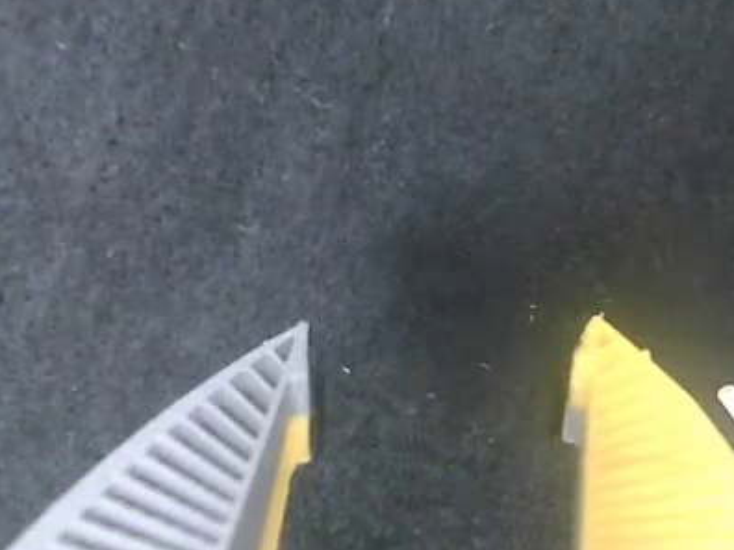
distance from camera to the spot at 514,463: 15.8 cm
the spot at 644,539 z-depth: 9.7 cm
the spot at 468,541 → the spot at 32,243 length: 9.6 cm
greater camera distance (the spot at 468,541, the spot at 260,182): The spot at 468,541
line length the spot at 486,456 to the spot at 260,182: 6.6 cm
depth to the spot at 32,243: 14.1 cm
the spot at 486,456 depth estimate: 15.8 cm
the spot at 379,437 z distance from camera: 15.6 cm
